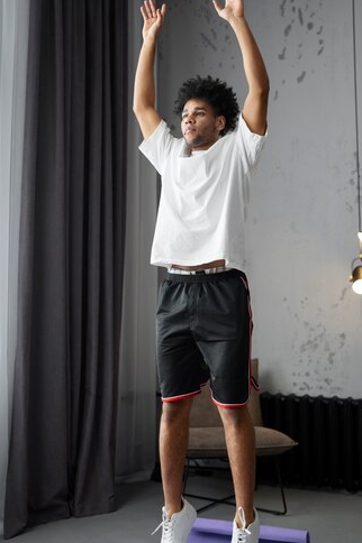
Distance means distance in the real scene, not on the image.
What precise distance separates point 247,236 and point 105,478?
173 centimetres

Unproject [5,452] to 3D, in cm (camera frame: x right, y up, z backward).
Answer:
(-81, -83, -302)

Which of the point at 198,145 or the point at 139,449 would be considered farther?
the point at 139,449

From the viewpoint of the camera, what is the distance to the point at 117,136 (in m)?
3.75

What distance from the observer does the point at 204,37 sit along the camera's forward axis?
441cm

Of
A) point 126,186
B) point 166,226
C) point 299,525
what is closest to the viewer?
point 166,226

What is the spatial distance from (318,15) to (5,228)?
7.78 feet

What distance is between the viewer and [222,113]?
2438 mm

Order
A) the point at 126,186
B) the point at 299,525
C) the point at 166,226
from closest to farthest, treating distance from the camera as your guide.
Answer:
the point at 166,226, the point at 299,525, the point at 126,186

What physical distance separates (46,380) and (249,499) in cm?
136

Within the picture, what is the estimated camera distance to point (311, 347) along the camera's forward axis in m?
3.92

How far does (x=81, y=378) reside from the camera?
3.44 meters

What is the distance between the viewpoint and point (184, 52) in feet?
14.7

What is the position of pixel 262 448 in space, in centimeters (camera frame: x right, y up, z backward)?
(40, -87, -322)

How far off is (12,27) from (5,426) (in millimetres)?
1891

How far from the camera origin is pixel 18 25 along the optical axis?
318 cm

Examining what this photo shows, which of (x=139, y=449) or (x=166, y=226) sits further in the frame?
(x=139, y=449)

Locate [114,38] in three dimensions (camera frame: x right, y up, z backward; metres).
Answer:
(-0.39, 1.36, -3.80)

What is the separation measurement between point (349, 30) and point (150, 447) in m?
2.84

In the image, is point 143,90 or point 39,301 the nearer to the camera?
point 143,90

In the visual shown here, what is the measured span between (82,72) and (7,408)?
1.78 meters

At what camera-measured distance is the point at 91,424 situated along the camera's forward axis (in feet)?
11.1

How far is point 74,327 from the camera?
11.1ft
